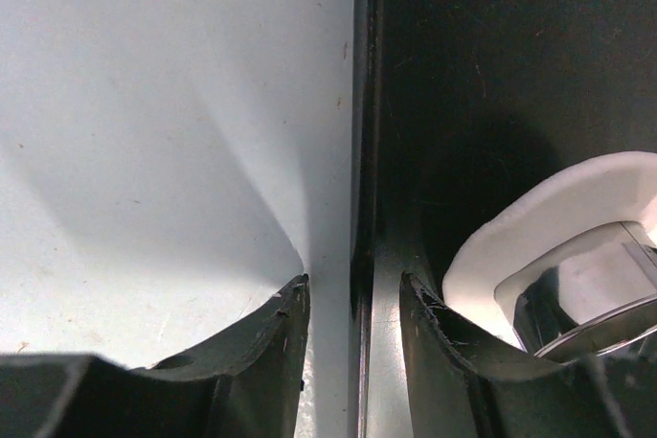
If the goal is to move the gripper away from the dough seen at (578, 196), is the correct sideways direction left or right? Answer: left
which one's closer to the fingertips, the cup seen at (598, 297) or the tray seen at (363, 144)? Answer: tray
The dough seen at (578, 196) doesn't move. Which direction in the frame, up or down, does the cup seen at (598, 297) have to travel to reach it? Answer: up
